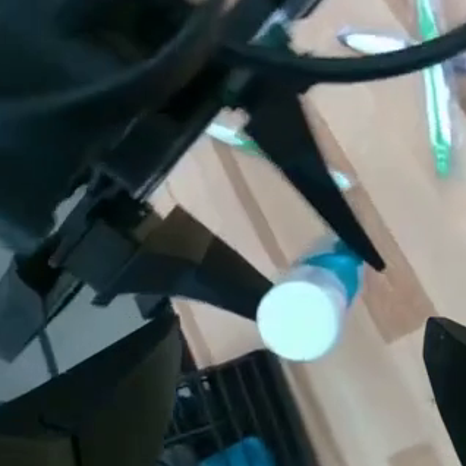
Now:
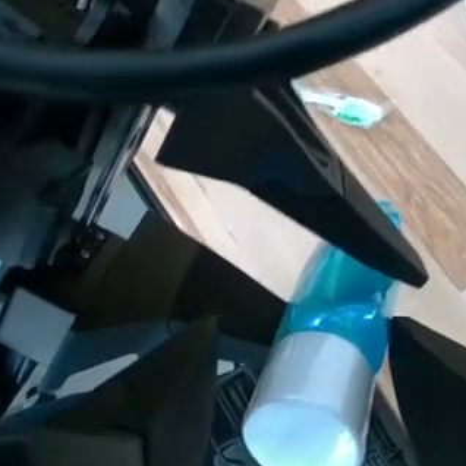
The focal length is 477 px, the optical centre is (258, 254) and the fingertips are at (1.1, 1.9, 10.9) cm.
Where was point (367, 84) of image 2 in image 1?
[344, 161]
